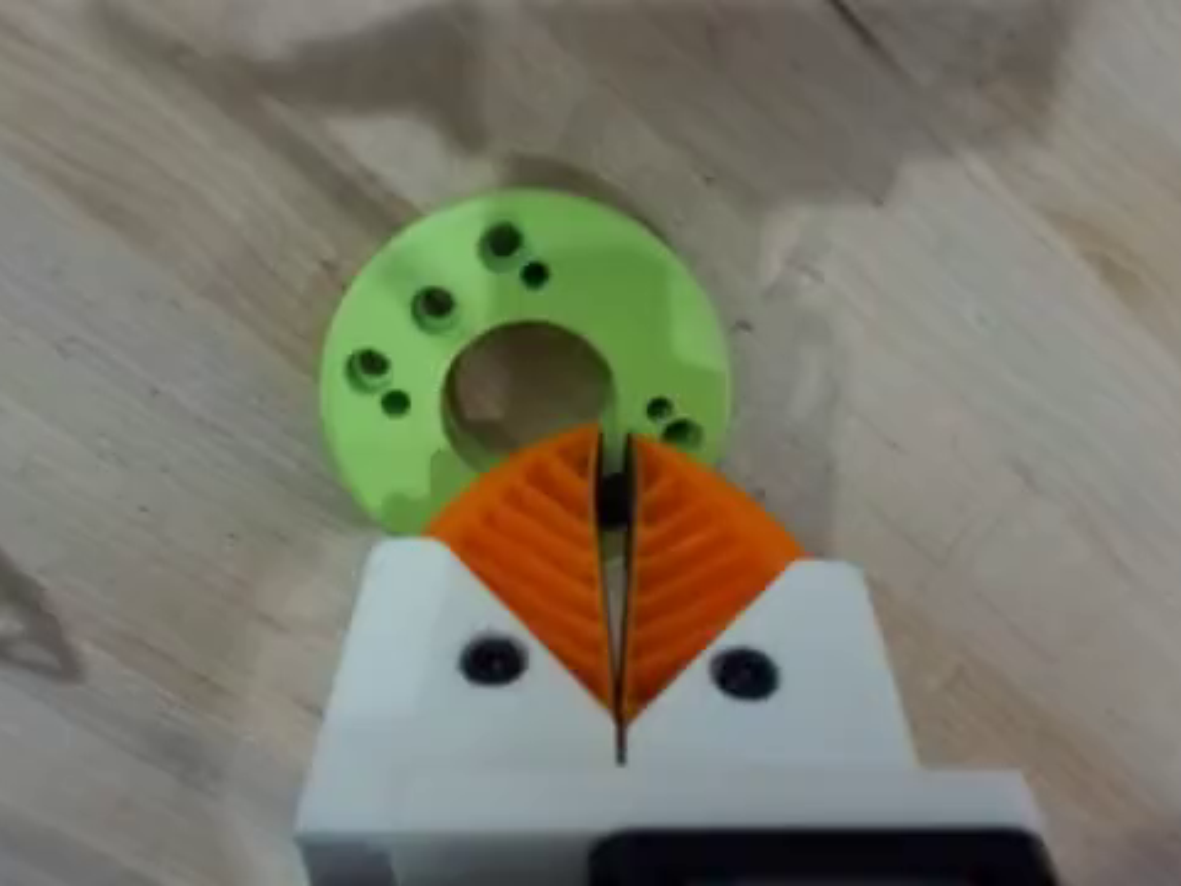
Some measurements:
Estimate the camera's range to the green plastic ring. 168 millimeters
